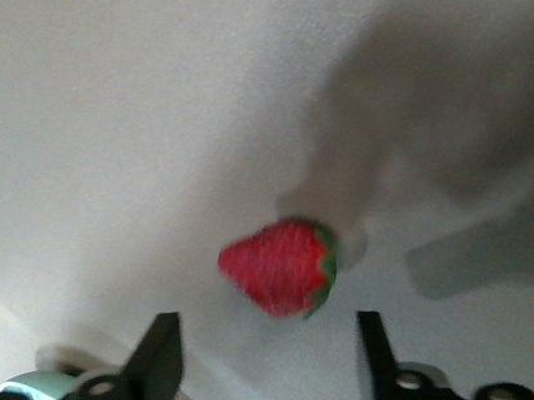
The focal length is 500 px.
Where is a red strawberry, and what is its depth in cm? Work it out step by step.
Position in the image: (282, 266)
Edge pixels: (257, 232), (325, 297)
Apparent span = sqrt((325 - 257)^2 + (297 - 232)^2) = 94 px
Physical span ≈ 3.3 cm
Depth = focal length * physical span / apparent span = 500 * 3.3 / 94 = 17.6 cm
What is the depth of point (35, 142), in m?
0.220
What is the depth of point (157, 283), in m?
0.233
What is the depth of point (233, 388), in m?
0.252
